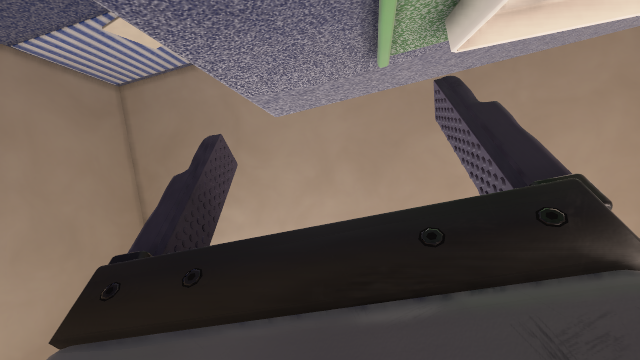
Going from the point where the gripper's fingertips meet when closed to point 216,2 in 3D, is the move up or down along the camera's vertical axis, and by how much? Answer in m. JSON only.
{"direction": "up", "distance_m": 0.167}

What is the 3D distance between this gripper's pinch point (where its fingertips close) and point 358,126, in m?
1.721

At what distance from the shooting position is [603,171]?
1.618m

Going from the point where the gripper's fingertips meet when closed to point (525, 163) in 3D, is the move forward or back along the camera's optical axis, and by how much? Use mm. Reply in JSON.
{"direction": "back", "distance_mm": 68}

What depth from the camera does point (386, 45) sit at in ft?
1.549

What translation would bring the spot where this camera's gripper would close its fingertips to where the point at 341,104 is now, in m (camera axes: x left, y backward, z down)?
(-0.125, -1.698, -0.422)

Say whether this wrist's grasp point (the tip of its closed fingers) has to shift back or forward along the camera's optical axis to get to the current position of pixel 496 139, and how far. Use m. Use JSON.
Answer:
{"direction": "back", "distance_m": 0.057}

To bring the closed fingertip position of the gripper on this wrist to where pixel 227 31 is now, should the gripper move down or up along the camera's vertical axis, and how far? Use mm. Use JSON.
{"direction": "up", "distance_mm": 164}

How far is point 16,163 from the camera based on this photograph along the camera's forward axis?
1401mm

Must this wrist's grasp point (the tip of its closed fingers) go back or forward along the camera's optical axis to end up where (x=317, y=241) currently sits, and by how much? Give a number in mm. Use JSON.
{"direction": "back", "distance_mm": 85}

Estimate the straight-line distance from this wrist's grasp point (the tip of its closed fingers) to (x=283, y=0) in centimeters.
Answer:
28.0

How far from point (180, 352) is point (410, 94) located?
1.884 meters

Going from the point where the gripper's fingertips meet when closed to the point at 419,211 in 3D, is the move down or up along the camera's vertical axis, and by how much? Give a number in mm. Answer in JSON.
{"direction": "down", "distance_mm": 33}

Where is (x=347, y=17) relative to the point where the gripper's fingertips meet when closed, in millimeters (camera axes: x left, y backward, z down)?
(-34, -274, -195)

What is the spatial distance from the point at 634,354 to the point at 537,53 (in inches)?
82.88

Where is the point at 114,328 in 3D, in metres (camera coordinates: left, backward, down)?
(0.041, -0.062, 0.030)

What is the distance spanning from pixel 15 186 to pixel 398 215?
189.4cm

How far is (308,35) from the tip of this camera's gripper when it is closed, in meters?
0.352

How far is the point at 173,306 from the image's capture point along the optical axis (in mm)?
63

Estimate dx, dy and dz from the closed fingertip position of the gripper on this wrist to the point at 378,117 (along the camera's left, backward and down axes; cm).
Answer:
(-33.8, -166.2, -33.8)
